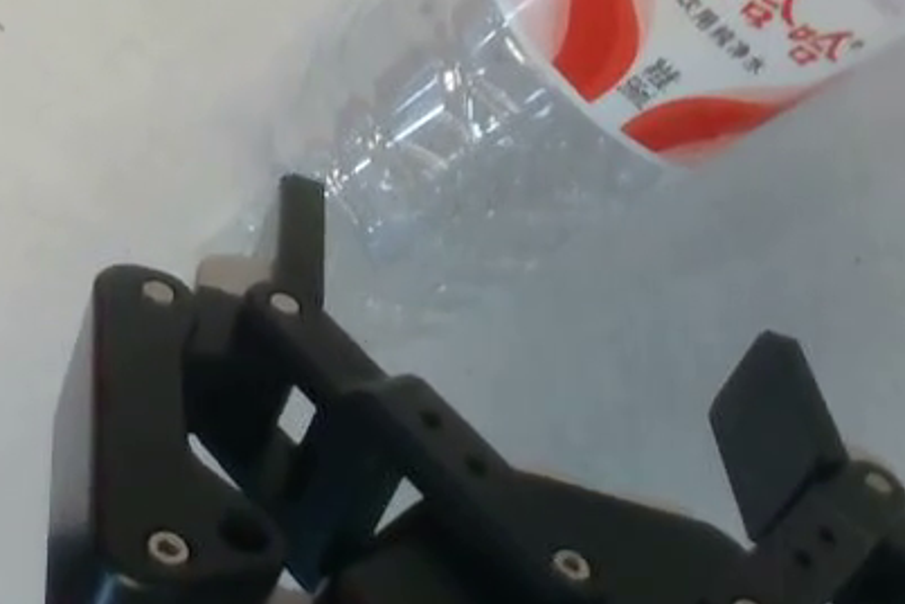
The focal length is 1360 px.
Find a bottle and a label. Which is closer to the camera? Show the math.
Bottle: at (503, 100), depth ~ 25.2 cm
Label: at (687, 23), depth ~ 22.9 cm
Comparison: 22.9 < 25.2
Closer: label
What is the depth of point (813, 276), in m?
0.35
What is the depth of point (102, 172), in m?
0.37
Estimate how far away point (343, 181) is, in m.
0.28
